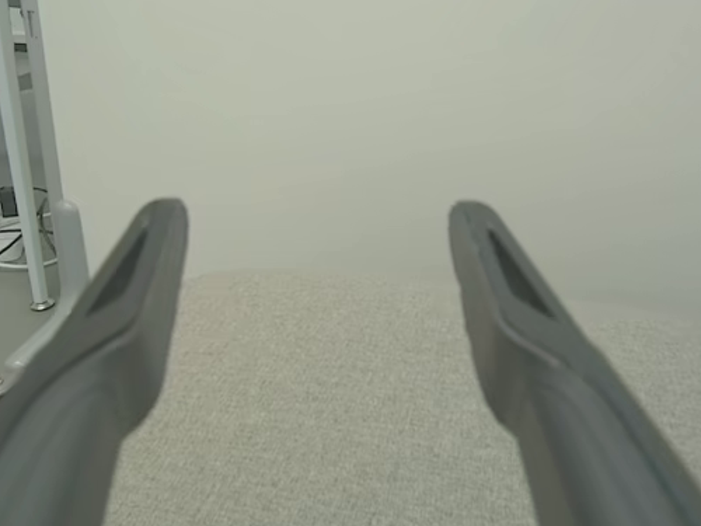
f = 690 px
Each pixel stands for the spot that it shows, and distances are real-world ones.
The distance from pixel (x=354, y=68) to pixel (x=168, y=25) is 23.5 centimeters.
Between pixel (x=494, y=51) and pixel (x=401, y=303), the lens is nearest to pixel (x=401, y=303).
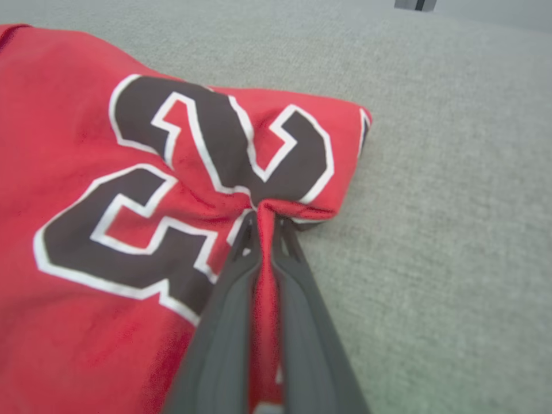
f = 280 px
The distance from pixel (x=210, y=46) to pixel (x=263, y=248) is 17.2 centimeters.
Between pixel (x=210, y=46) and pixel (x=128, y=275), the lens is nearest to pixel (x=128, y=275).
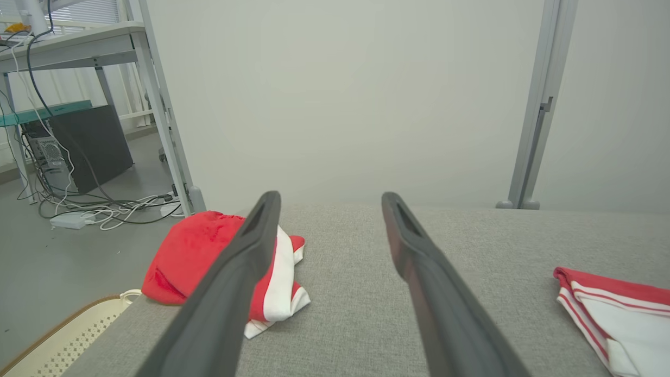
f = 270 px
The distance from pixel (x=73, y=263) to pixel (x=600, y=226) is 147.4 centimeters.
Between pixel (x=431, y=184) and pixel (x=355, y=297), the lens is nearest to pixel (x=355, y=297).
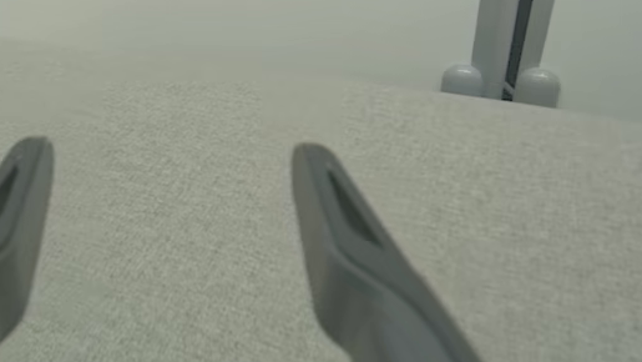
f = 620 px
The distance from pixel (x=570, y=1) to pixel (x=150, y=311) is 52.3 centimeters.
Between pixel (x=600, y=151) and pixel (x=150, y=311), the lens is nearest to pixel (x=150, y=311).
